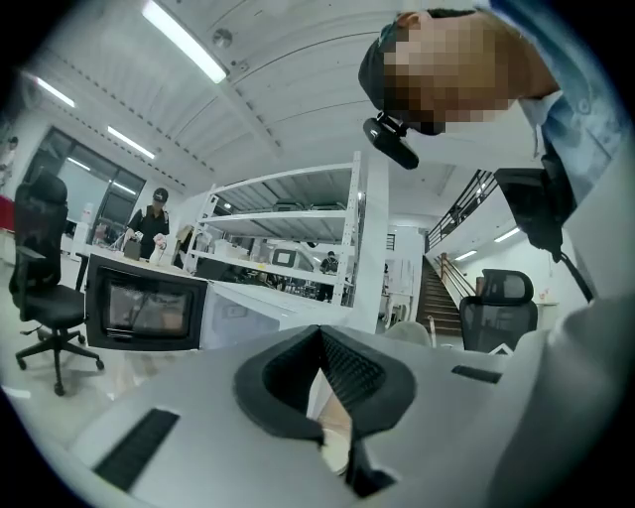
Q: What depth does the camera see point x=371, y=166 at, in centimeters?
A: About 143.0 centimeters
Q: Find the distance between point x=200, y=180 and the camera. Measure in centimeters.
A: About 292.4 centimeters
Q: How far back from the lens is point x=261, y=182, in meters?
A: About 1.345 meters
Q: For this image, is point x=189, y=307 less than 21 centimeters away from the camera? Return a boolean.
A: False
